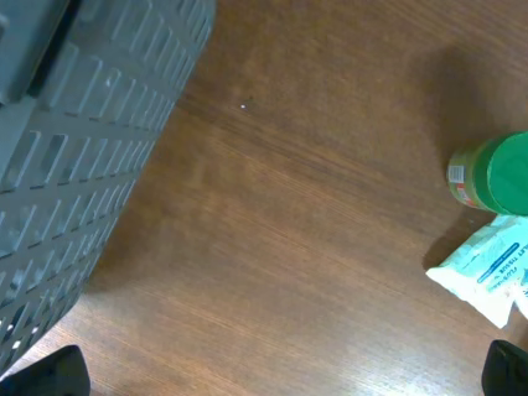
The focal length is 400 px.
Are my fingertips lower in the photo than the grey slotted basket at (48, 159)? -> yes
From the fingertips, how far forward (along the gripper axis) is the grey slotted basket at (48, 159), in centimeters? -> approx. 10.5 centimeters
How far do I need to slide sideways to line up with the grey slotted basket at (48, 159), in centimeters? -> left by 10.9 centimeters
